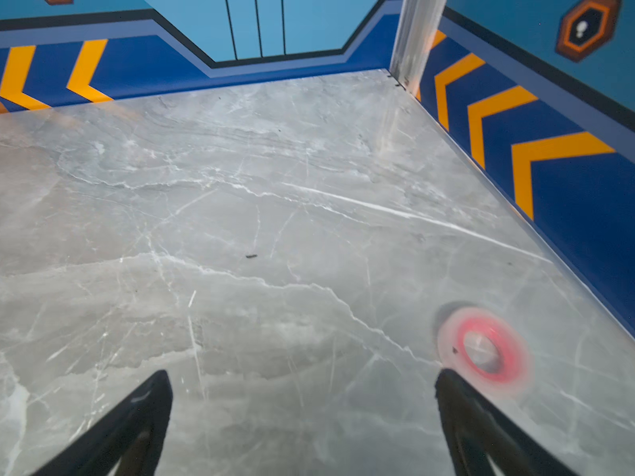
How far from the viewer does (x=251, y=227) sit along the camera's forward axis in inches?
8.95

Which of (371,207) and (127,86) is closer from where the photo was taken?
(371,207)

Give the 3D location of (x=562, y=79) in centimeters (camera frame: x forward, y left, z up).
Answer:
(25.0, -22.2, 13.6)

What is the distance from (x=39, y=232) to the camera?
0.215m

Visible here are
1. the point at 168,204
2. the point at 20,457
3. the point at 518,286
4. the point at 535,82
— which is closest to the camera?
the point at 20,457

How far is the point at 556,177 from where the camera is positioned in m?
0.273

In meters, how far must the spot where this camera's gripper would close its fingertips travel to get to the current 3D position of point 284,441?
0.077

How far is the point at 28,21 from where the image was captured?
0.290 meters

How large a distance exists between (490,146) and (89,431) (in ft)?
1.353

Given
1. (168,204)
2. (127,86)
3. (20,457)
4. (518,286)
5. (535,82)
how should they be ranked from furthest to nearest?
(127,86), (535,82), (168,204), (518,286), (20,457)

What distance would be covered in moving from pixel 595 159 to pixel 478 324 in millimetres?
189

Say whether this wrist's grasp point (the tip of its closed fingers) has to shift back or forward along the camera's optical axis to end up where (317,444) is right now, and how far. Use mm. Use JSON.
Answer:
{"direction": "forward", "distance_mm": 52}

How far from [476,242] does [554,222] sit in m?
0.125

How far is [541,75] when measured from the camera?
266mm

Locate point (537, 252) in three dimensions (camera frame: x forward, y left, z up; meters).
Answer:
(0.224, -0.176, -0.011)

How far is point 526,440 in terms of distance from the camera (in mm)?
66

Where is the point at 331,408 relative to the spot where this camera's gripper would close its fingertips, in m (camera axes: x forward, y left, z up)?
(0.062, -0.013, -0.044)

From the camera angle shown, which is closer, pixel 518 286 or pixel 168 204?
pixel 518 286

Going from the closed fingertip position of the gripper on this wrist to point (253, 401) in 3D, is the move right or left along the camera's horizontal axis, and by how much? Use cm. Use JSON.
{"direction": "left", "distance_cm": 3.3}

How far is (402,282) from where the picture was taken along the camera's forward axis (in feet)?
0.670

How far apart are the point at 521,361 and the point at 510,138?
0.243 meters

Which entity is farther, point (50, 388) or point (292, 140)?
point (292, 140)

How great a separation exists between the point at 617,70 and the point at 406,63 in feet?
0.878

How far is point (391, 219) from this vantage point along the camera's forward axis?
0.238 metres

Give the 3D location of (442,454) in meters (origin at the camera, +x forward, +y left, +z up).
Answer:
(0.148, -0.066, -0.108)

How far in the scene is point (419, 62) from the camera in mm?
417

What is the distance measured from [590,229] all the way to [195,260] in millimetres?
349
